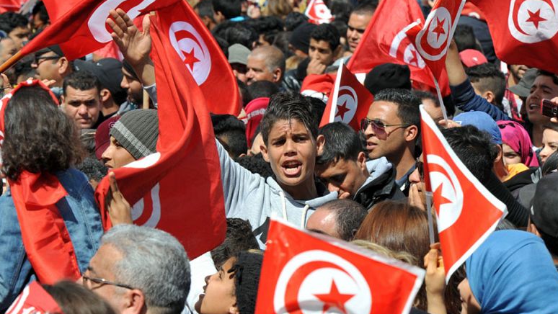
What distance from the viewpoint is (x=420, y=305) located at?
7.48 metres

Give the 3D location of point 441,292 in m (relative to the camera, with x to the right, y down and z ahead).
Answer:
(0.62, 0.51, 7.20)

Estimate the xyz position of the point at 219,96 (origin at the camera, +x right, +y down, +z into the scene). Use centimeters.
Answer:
(-45, -45, 1423)

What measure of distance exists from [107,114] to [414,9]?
2.80 meters

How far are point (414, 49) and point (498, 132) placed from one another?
3.65 meters

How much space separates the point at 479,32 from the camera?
23.0 meters

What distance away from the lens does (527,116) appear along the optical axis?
15.4 metres

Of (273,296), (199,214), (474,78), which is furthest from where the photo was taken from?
(474,78)

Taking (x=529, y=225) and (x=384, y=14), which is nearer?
(x=529, y=225)

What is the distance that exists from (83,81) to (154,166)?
6904 mm

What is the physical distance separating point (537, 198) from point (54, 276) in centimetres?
191

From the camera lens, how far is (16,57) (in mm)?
8983

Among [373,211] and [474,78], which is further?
[474,78]

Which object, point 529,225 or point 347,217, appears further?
point 347,217

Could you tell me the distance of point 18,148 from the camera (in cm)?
748

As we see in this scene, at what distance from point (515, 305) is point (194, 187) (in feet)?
8.75

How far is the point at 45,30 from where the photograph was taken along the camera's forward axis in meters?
9.93

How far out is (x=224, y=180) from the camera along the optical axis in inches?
404

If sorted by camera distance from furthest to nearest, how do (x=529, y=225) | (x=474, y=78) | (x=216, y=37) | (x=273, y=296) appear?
(x=216, y=37) → (x=474, y=78) → (x=529, y=225) → (x=273, y=296)

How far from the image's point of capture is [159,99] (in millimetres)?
9437

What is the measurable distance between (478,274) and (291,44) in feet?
52.6

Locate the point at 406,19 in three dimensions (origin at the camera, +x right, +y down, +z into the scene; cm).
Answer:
(108, -117, 1610)

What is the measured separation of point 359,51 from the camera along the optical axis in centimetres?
1633
